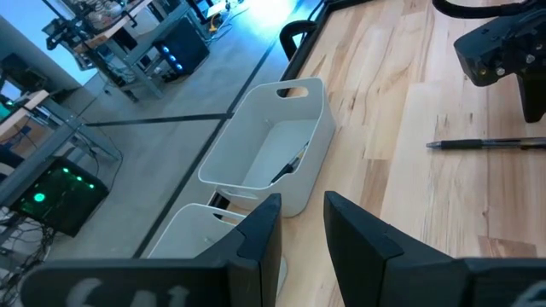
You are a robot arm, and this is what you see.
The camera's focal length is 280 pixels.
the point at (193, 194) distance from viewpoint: 1.87 m
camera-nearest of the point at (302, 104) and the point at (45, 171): the point at (302, 104)
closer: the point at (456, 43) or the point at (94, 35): the point at (456, 43)
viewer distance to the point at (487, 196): 0.28 m
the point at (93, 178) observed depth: 2.35 m
